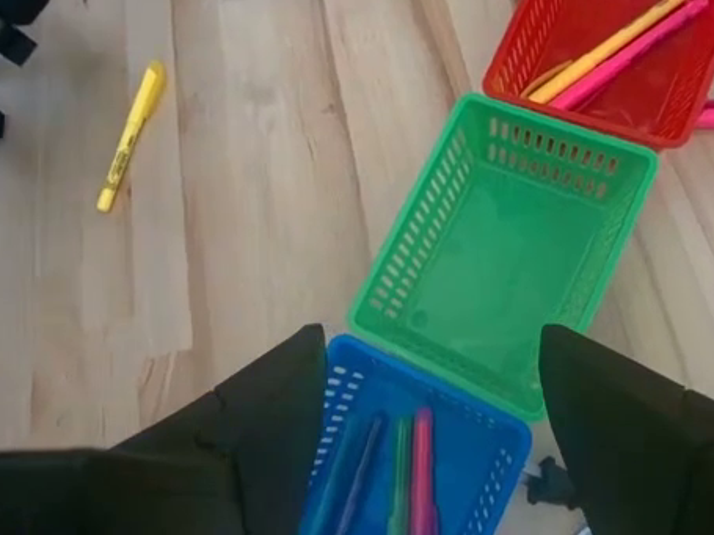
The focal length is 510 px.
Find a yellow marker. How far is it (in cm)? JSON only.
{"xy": [153, 83], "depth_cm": 42.2}
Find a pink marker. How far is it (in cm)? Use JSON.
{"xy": [600, 77], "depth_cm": 32.6}
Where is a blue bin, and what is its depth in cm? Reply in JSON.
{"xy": [377, 385], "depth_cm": 31.6}
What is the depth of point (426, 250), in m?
0.323
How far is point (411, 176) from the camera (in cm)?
35.3
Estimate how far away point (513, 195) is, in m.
0.330
